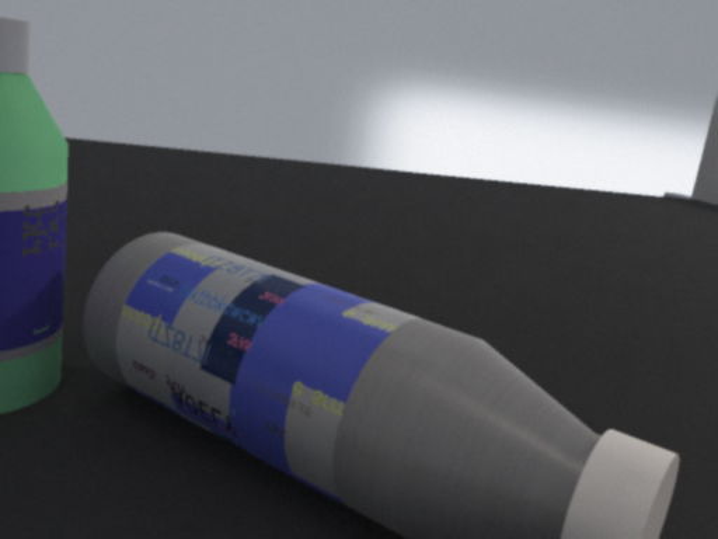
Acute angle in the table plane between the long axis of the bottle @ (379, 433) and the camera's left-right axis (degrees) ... 36°
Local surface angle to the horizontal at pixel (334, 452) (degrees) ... 87°
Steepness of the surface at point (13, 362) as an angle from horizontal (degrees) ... 89°
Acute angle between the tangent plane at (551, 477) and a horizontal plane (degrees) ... 59°
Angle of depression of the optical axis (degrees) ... 15°
